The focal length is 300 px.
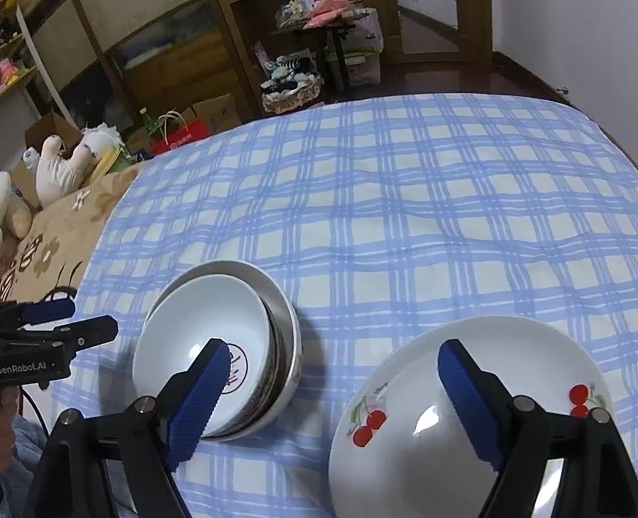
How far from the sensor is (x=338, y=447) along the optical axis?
0.15 meters

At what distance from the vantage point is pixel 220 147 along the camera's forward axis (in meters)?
0.45

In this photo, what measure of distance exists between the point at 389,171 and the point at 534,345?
0.24 m

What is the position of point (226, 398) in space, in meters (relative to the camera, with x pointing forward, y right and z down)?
(0.189, -0.067, 0.098)

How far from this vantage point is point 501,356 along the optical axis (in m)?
0.16

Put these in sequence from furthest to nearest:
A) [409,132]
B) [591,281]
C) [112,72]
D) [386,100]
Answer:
[112,72]
[386,100]
[409,132]
[591,281]

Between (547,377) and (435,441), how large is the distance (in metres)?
0.09

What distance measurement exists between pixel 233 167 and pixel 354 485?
0.41 meters

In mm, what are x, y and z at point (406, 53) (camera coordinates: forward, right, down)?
(1558, 549, -1351)

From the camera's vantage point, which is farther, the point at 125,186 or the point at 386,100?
the point at 125,186

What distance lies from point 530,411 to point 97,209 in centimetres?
70.1

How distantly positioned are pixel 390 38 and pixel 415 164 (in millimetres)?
1761

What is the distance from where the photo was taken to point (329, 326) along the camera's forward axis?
234 mm

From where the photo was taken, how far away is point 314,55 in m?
1.32

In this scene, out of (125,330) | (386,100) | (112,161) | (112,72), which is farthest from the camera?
(112,72)

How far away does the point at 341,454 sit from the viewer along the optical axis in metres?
0.15

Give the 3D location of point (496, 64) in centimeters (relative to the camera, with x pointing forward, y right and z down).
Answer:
(147.9, 121.4, -136.9)

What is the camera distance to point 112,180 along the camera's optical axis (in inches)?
21.81

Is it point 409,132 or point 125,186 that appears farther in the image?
point 125,186

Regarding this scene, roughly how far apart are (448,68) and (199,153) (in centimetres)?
181.3

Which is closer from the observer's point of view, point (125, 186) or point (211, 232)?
point (211, 232)

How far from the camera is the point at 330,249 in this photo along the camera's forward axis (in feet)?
0.88

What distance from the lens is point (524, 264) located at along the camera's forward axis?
210 mm
